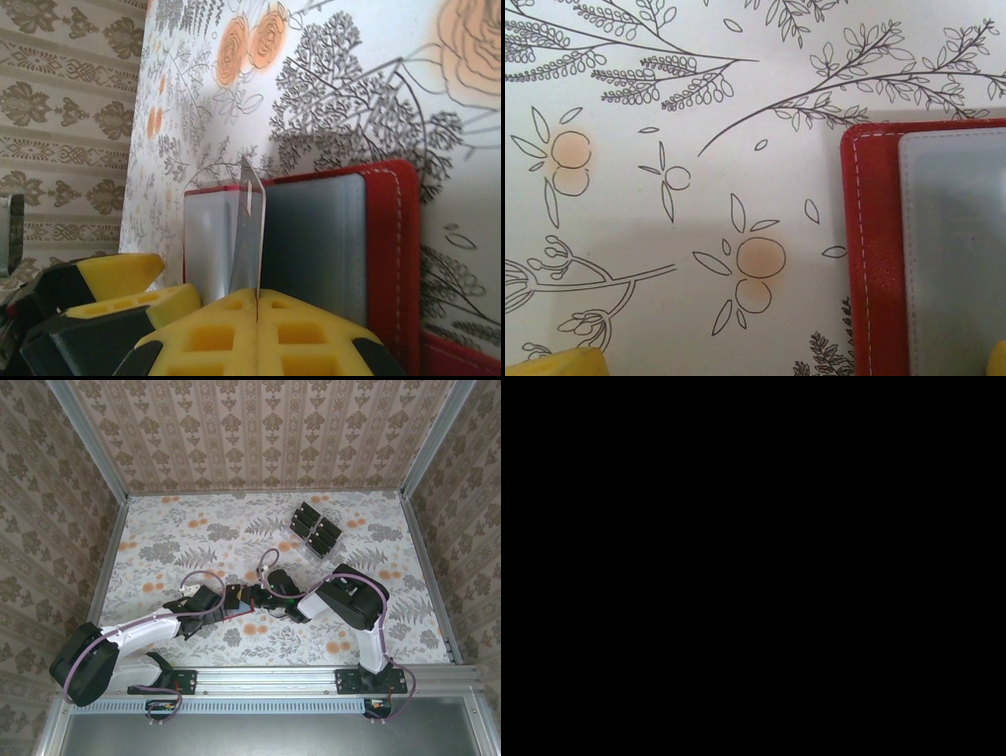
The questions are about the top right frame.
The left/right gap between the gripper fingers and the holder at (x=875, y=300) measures 0.7 in right.
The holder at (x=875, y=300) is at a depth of 3.7 in.
